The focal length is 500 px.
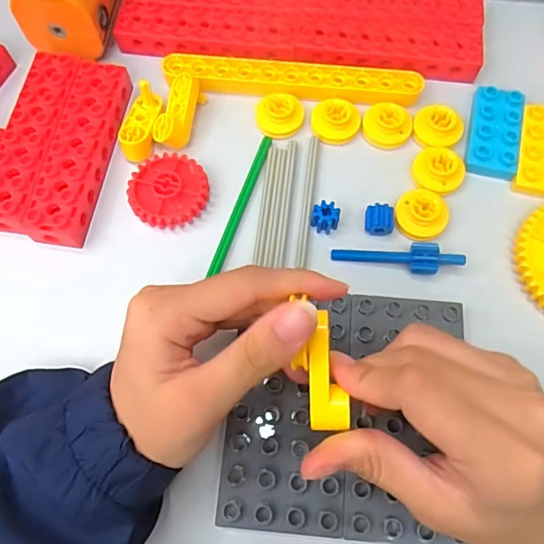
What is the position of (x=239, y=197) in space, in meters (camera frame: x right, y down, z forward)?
(-0.021, -0.048, 0.322)

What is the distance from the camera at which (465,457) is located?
0.175 metres

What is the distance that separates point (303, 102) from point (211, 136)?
67 mm

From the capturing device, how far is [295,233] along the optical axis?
0.315m

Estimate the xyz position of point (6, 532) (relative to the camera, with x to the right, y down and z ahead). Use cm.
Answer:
(-10.8, 10.6, 20.4)

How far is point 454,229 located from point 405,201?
36mm

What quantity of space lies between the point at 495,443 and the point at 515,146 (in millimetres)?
220

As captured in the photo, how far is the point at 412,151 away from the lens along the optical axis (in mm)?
334

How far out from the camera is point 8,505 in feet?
0.683

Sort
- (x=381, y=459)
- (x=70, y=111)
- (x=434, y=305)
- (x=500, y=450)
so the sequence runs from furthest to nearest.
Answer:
(x=70, y=111) > (x=434, y=305) > (x=381, y=459) > (x=500, y=450)

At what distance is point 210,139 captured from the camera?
0.341 metres

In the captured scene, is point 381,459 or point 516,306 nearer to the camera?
point 381,459

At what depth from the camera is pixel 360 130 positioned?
0.338 m

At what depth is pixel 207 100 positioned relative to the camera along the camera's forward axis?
35.2cm

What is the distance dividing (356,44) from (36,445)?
30.8 centimetres

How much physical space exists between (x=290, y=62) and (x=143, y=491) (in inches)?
10.92

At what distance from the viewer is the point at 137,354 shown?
207 mm

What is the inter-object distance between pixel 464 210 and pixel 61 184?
9.88 inches

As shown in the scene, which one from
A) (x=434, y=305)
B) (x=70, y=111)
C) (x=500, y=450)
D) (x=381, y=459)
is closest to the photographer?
(x=500, y=450)

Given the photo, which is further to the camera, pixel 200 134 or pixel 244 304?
pixel 200 134

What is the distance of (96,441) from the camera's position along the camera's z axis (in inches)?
8.37

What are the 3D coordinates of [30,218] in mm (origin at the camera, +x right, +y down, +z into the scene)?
(-143, -32, 297)

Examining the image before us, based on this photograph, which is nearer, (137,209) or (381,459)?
(381,459)
